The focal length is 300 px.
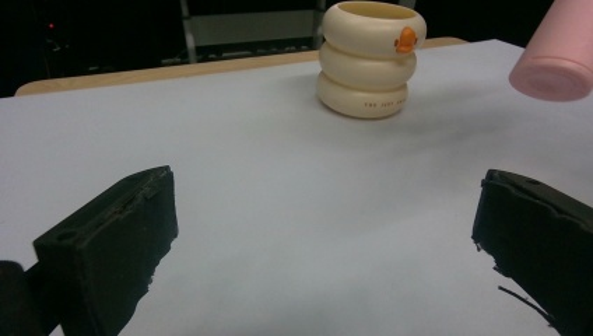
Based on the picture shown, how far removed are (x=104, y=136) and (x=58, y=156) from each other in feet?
0.129

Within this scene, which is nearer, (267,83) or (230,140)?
(230,140)

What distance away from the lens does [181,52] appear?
160.5cm

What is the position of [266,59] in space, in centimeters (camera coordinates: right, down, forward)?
(-5.0, -18.1, 50.4)

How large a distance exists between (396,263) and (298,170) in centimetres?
10.7

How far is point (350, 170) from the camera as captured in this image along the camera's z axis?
258 mm

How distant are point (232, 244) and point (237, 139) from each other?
120 millimetres

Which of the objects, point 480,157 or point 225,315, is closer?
point 225,315

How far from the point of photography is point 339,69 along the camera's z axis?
0.981 ft

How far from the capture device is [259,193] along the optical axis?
0.231 m

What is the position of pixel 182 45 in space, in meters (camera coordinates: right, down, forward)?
(-0.599, -0.646, 1.587)

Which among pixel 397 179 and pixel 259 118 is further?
pixel 259 118

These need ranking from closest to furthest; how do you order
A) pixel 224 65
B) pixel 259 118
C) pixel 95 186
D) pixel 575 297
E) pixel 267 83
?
1. pixel 575 297
2. pixel 95 186
3. pixel 259 118
4. pixel 267 83
5. pixel 224 65

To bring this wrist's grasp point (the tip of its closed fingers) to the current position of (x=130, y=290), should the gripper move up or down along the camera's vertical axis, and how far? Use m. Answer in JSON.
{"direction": "down", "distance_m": 0.019}

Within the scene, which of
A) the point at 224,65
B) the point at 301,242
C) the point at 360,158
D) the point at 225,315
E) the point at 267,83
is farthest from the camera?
the point at 224,65

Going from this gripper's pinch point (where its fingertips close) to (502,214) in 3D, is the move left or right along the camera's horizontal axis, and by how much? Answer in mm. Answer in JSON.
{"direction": "right", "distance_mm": 43}

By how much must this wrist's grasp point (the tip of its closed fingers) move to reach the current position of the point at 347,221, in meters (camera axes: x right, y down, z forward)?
(0.026, 0.030, 0.100)

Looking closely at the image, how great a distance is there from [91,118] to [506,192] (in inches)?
13.71

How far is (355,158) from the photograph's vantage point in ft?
0.891

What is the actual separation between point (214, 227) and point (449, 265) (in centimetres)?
15.3

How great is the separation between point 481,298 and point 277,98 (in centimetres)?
27.2

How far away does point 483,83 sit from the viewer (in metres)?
0.421

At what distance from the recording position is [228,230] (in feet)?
0.667

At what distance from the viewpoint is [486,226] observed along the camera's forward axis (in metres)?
0.083

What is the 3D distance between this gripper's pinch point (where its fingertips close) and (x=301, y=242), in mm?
94

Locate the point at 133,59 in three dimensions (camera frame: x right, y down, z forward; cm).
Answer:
(-84.1, -56.3, 155.6)

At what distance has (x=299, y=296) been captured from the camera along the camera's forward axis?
17.0 centimetres
